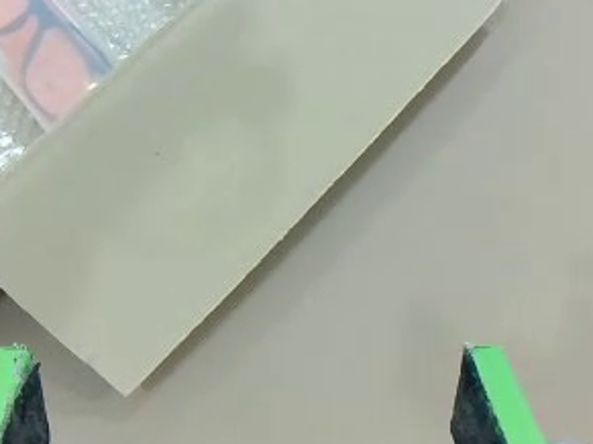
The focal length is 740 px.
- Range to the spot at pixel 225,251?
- Approximately 15 in.
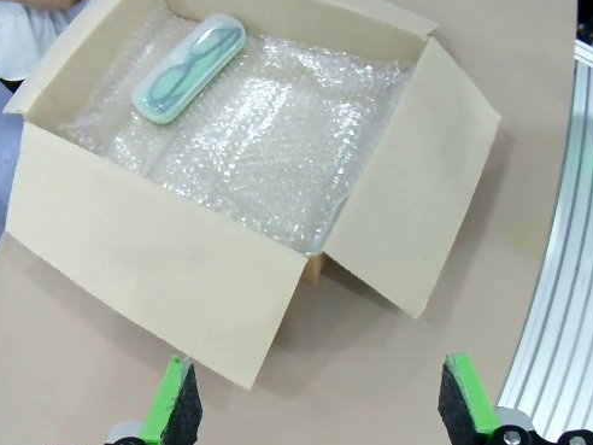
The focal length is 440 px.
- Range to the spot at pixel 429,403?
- Approximately 15 in.
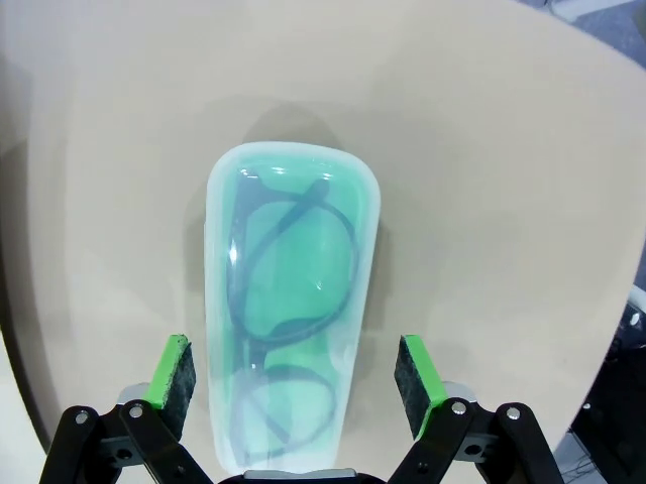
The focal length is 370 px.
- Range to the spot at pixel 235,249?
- Approximately 5 in.
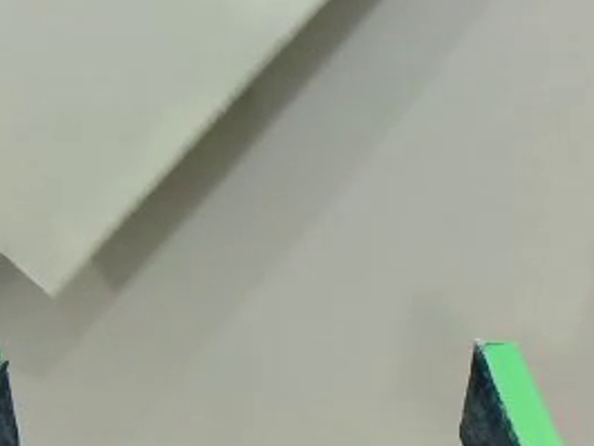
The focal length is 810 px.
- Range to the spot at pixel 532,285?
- Approximately 17 in.
